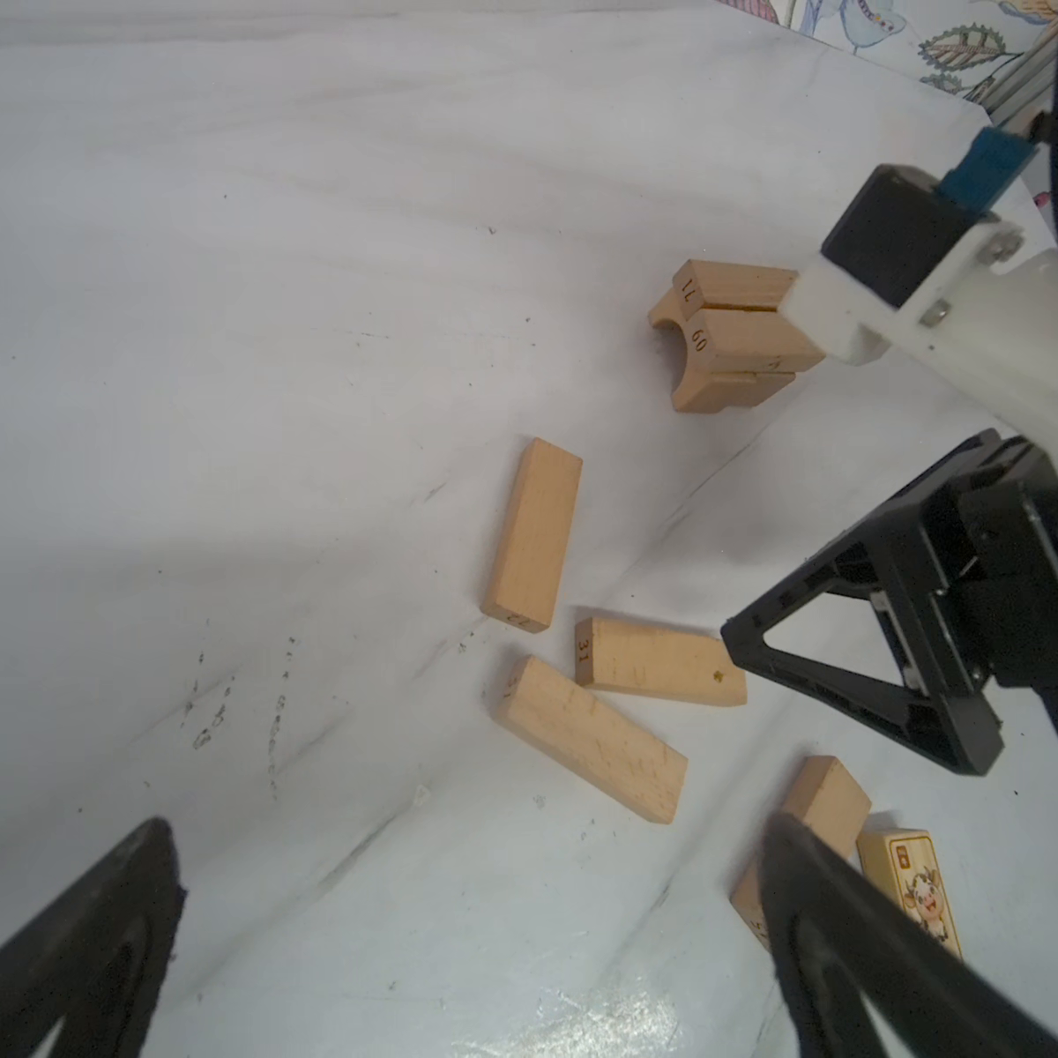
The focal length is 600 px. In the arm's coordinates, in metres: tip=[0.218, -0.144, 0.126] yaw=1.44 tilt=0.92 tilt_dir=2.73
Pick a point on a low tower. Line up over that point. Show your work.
Low tower: pixel (727, 333)
Going straight down, the gripper lands at: (342, 820)
Offset right in the picture ≈ 0.157 m
Offset up in the picture ≈ 0.190 m
Picture right, in the arm's axes = (cos(yaw), sin(yaw)) = (cos(1.44), sin(1.44)) = (0.130, 0.991)
Picture up, in the arm's axes = (-sin(yaw), cos(yaw)) = (-0.991, 0.130)
Move = offset right × picture right + offset up × picture up = 0.157 × (0.130, 0.991) + 0.190 × (-0.991, 0.130) = (-0.168, 0.180) m
Goal = tip + move = (0.218, -0.144) + (-0.168, 0.180) = (0.050, 0.036) m
Distance to move = √((-0.168)² + 0.180²) = 0.246 m
Already lined up (within 0.02 m)? 0.246 ≥ 0.02, so no
